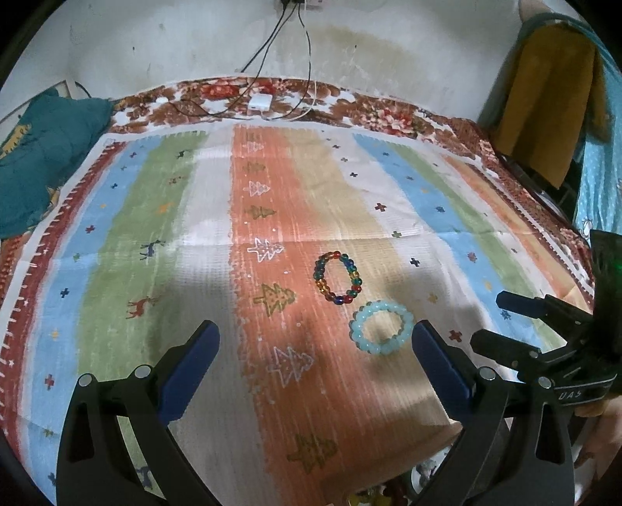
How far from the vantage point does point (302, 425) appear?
0.517 feet

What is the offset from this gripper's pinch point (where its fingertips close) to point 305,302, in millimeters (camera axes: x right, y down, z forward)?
(-10, 11, 109)

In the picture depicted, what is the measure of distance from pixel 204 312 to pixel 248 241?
0.105 metres

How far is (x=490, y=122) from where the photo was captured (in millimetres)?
953

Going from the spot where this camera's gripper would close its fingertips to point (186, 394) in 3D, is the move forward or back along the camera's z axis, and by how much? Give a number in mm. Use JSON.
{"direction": "back", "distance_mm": 62}

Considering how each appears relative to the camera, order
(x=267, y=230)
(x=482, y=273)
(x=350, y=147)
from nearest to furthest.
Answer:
(x=267, y=230) → (x=482, y=273) → (x=350, y=147)

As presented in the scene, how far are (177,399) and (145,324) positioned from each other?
0.551ft

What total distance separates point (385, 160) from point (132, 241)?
53.9 centimetres

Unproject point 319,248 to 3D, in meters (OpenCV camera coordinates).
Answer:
(0.005, -0.011, 0.295)

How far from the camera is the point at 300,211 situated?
337mm

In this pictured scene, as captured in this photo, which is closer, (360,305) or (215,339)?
(215,339)

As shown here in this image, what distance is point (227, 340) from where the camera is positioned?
196 mm

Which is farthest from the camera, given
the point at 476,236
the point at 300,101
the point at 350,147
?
the point at 300,101

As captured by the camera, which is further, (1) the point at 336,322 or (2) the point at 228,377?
(1) the point at 336,322

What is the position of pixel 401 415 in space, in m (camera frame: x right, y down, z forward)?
(0.079, 0.145, 0.174)

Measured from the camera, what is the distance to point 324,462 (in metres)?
0.139

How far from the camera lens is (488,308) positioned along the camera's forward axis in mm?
279

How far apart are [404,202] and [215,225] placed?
12.68 inches

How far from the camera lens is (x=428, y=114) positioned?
2.891ft

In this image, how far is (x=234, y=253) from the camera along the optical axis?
0.263 metres

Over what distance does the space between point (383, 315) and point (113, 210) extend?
0.410 metres

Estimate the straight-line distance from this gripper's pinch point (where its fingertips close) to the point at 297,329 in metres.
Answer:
0.095

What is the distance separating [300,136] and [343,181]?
20.7cm

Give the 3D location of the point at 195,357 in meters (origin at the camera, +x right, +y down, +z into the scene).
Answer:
(-0.048, 0.040, 0.082)

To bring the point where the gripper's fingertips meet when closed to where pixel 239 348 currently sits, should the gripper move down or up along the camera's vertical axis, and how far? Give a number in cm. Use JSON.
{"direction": "down", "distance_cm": 4.6}

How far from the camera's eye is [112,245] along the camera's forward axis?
22.9cm

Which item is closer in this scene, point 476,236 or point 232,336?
point 232,336
